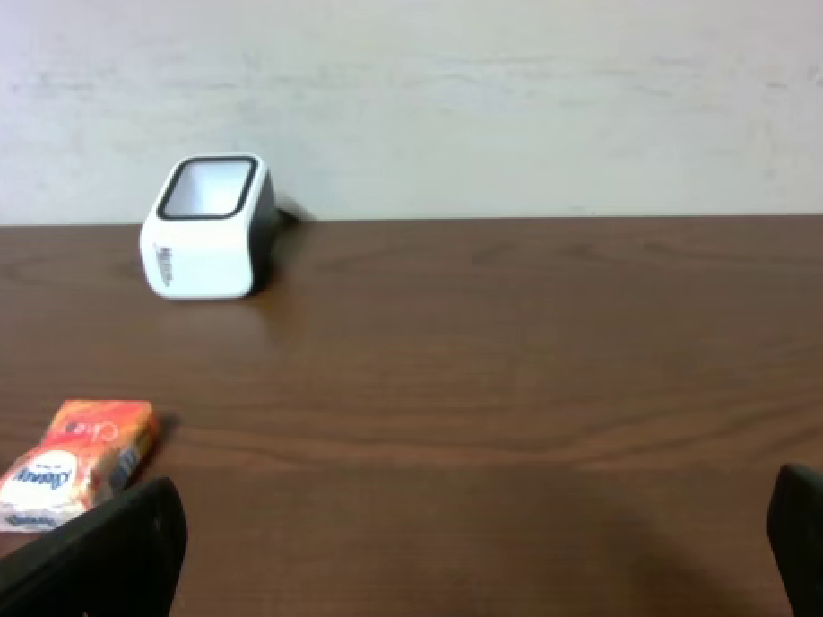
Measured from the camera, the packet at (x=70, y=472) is 277 mm away.
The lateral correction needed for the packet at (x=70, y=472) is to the left.
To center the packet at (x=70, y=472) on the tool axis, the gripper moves 191 mm left and 113 mm down.
